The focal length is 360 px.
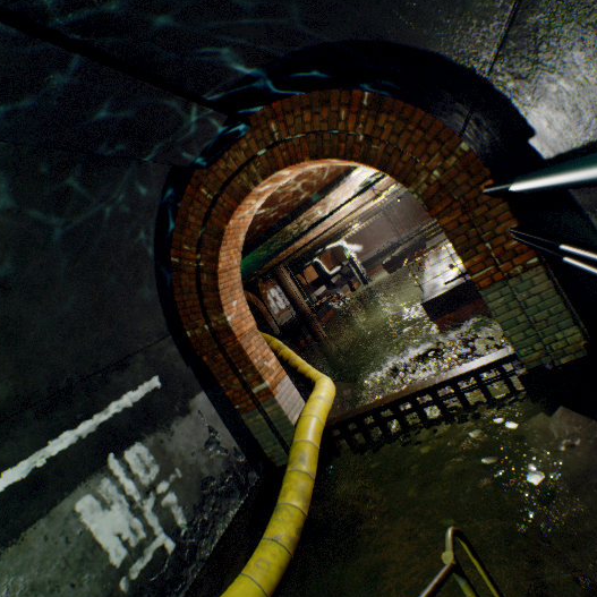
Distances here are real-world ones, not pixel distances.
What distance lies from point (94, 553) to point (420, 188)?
4.97 metres

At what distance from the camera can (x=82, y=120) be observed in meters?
2.75

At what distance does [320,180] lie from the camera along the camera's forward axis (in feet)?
29.9

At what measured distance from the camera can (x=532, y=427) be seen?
3.92m

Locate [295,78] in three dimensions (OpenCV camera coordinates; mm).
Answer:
(-39, -2135, 3686)

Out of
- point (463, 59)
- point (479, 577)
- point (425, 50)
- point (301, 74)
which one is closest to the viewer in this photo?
point (463, 59)

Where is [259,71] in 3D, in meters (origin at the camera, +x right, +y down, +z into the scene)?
(-0.36, -2.05, 3.42)

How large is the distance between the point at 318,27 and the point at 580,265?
2.24 m

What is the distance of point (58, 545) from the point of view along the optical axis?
120 inches

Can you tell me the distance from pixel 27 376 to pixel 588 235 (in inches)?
181

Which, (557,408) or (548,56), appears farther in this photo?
(557,408)

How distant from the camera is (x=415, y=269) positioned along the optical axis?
3596 cm

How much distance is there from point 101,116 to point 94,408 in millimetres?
2888

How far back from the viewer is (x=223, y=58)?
3047 mm

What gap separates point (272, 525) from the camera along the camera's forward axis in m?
4.03

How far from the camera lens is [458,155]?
12.6 feet

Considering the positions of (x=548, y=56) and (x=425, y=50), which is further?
(x=425, y=50)

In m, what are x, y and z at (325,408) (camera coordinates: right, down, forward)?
(0.43, 1.79, 5.76)

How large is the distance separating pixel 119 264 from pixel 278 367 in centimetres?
291

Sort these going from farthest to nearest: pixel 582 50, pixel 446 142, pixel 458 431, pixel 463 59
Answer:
pixel 458 431, pixel 446 142, pixel 463 59, pixel 582 50

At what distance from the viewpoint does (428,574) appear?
10.4 ft

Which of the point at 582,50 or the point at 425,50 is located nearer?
the point at 582,50

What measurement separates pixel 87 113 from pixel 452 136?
130 inches
